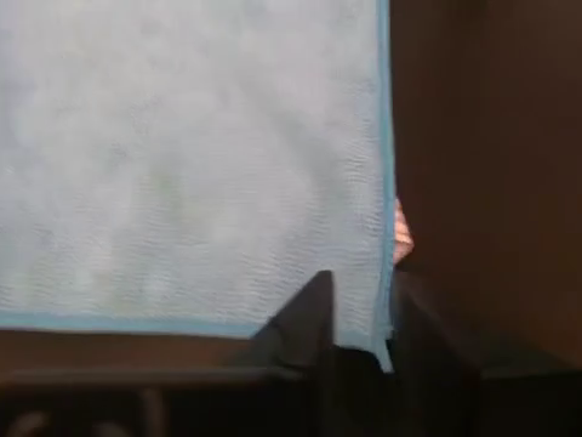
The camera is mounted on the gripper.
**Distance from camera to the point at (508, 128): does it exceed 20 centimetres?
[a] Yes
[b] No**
b

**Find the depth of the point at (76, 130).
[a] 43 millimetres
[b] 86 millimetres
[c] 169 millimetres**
c

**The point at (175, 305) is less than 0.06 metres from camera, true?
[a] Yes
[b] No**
b

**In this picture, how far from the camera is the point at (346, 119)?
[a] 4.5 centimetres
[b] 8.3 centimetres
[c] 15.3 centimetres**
c

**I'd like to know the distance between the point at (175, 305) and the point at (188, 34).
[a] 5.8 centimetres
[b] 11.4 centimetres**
b

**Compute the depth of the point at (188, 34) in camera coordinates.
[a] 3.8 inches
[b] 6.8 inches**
b

